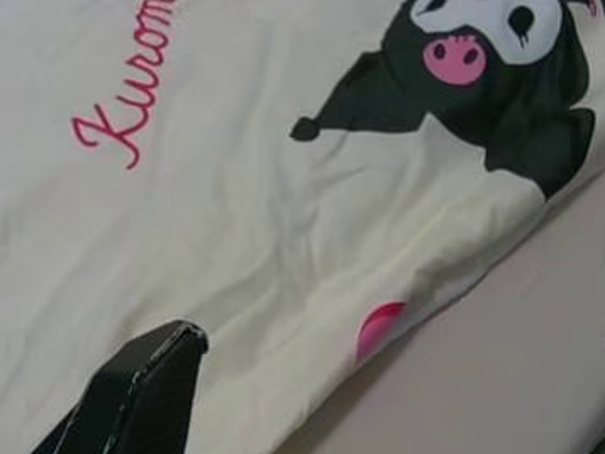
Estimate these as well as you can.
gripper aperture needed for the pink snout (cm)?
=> about 3.9cm
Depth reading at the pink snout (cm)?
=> about 44.4cm
